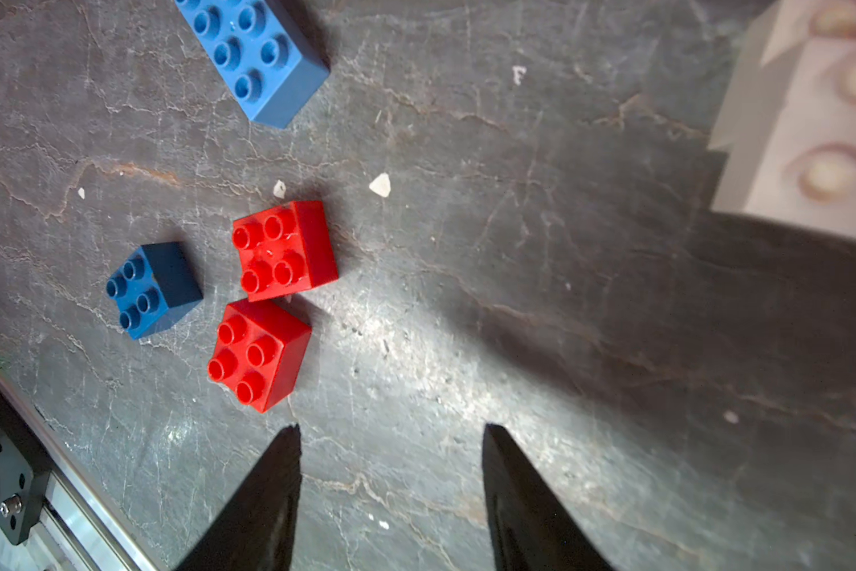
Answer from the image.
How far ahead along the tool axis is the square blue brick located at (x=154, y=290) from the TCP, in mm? about 83 millimeters
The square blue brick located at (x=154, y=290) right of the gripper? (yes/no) no
